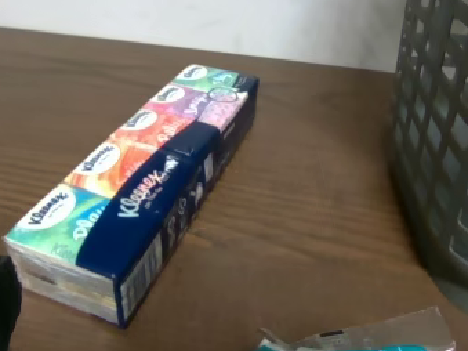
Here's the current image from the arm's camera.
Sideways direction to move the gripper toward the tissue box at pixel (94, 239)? Left.
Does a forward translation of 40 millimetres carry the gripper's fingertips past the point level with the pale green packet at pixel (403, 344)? No.
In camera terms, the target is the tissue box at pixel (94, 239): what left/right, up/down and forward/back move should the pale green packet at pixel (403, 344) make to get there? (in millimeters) 147 millimetres left, 25 millimetres up, 70 millimetres forward.
